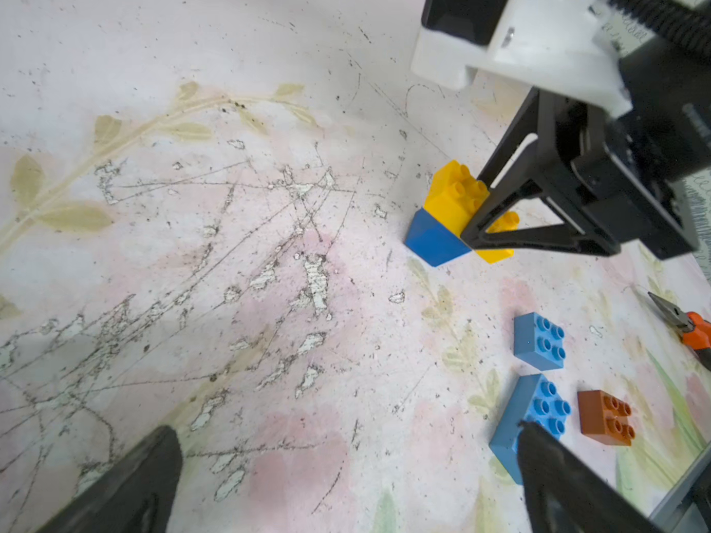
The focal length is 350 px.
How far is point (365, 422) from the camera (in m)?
0.199
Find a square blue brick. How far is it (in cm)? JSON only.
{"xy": [538, 336], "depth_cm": 26.9}
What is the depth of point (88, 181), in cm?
17.9
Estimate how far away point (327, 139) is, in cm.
26.6
